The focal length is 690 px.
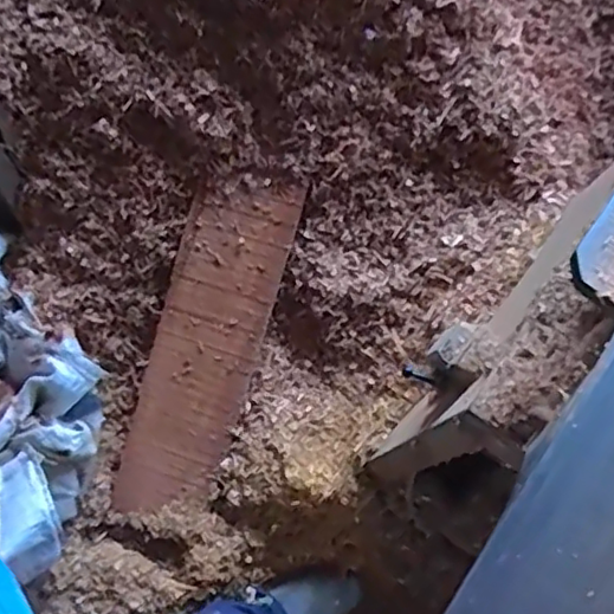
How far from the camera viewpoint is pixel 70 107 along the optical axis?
3.814 feet

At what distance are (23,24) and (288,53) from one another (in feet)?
1.492

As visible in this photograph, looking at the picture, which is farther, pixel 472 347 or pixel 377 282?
pixel 377 282

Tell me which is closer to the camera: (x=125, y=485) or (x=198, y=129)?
(x=198, y=129)

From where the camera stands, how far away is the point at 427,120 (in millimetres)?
1131

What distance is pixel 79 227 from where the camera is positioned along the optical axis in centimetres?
122.8

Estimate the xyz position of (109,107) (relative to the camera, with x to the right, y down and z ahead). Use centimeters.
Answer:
(-32.9, -33.3, 114.8)

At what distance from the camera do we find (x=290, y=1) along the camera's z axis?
103.8cm

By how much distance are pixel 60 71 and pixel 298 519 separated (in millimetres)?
868

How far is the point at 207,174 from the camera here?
115.6 cm

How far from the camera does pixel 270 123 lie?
1.127 m

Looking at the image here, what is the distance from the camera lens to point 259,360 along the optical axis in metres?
1.211

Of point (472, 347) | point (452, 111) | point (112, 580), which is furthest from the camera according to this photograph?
point (112, 580)

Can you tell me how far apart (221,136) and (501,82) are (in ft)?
1.535

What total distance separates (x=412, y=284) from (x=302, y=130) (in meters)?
0.316

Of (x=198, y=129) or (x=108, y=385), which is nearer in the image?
(x=198, y=129)

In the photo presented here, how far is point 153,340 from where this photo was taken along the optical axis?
1.243m

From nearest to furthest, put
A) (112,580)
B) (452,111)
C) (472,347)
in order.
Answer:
(472,347)
(452,111)
(112,580)

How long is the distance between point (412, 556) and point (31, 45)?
3.558 feet

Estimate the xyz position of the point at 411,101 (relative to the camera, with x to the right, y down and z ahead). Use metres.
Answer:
(0.168, -0.333, 1.118)

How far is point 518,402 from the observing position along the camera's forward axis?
747 millimetres

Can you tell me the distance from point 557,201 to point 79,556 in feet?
3.465

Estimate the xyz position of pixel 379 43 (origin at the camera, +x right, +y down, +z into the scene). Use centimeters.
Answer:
(11.3, -41.3, 108.2)
